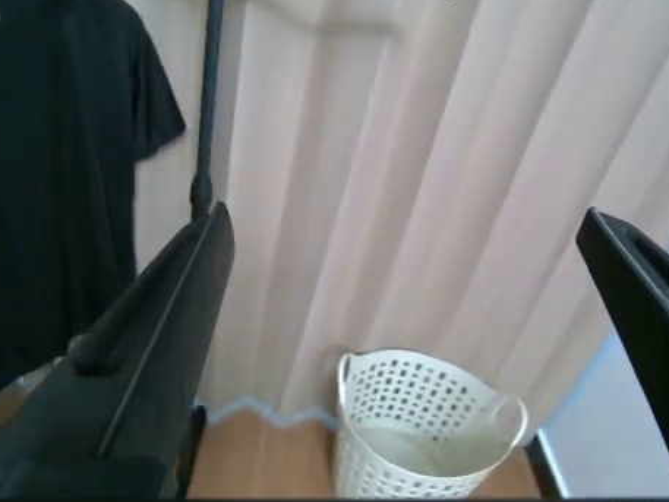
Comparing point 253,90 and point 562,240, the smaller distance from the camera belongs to point 253,90.
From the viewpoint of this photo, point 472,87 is 875 millimeters away.
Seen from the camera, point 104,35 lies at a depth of 812 millimeters.
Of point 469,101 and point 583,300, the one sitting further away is point 583,300.
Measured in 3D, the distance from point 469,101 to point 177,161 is 593 millimeters.
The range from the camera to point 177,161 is 982 millimeters.
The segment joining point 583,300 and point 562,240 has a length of 234 millimeters.
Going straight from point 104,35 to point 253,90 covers 256 millimeters.
